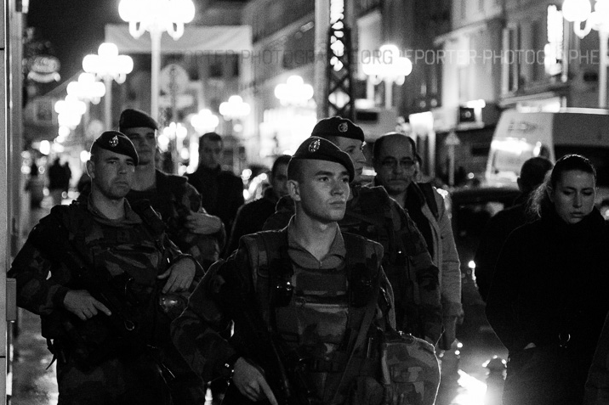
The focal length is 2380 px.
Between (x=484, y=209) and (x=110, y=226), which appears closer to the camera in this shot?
(x=110, y=226)

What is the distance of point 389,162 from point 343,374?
20.0 feet

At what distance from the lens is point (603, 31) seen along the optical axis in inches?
2050

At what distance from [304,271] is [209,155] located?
1330cm

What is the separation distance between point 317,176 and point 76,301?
2853 millimetres

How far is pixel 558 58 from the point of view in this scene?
71007 mm

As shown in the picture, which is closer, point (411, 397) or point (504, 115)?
point (411, 397)

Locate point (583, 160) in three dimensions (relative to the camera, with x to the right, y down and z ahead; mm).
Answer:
(1324, -202, 11330)

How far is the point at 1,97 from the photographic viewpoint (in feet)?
19.8

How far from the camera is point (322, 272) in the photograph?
821 centimetres

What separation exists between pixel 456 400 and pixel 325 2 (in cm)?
1852

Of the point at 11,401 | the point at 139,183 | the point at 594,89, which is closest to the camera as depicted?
the point at 139,183

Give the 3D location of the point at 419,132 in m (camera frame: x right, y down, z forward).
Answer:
(3.81, -2.31, 78.85)

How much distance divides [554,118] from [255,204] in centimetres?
2539

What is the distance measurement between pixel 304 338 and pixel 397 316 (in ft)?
12.5

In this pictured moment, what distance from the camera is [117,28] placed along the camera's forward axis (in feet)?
170

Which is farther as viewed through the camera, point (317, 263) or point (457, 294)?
point (457, 294)

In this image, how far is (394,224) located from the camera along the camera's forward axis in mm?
11462

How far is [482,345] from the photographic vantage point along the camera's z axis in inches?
961

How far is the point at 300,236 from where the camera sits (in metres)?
8.34

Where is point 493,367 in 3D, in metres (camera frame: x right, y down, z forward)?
(1.62, 1.41, 20.37)

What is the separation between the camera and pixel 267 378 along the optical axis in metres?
8.01

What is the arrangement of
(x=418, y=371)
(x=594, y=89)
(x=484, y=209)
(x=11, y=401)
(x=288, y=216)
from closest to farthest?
(x=418, y=371) < (x=288, y=216) < (x=11, y=401) < (x=484, y=209) < (x=594, y=89)
